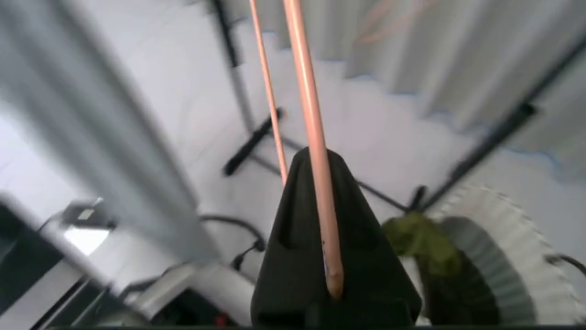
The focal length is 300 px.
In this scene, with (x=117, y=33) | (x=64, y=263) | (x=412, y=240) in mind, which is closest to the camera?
(x=64, y=263)

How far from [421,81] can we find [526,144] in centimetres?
49.7

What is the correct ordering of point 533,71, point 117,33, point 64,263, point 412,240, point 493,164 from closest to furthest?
point 64,263 < point 412,240 < point 533,71 < point 493,164 < point 117,33

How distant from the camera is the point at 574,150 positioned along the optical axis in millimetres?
1107

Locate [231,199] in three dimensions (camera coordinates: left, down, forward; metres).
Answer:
(0.248, 0.147, 1.221)

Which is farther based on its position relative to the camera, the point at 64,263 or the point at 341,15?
the point at 341,15

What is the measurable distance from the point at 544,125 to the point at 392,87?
1.963 feet

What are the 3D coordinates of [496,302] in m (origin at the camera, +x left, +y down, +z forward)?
(-0.592, 0.399, 0.838)

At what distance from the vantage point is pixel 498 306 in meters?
0.83

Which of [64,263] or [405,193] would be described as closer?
[64,263]

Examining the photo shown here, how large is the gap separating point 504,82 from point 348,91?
2.084 feet

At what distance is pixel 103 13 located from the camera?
1810mm

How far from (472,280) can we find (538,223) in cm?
44.5

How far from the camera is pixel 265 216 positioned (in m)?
1.18

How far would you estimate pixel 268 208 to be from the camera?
3.923 ft

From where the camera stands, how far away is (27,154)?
1351mm

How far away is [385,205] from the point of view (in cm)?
116.8

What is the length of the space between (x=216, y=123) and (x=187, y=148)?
0.594 ft

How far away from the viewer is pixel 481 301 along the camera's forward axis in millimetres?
883

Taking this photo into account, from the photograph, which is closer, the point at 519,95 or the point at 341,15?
the point at 519,95

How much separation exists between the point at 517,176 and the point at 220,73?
144.5 centimetres

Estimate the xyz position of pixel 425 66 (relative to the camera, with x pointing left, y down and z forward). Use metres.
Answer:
(-0.569, -0.412, 1.247)

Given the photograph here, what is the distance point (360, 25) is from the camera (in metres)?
1.24
